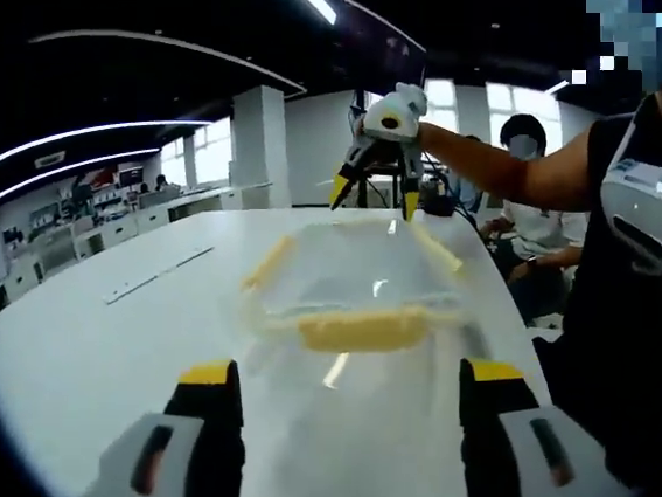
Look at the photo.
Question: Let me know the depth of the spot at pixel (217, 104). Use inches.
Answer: 165.4 in

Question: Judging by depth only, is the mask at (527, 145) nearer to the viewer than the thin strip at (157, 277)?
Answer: No

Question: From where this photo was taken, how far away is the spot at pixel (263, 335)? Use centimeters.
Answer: 23.2 cm

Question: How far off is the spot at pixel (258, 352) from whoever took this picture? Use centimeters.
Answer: 20.8 cm

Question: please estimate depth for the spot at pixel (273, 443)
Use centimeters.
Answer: 11.8 cm

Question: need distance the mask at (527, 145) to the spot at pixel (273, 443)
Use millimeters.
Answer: 1078 mm

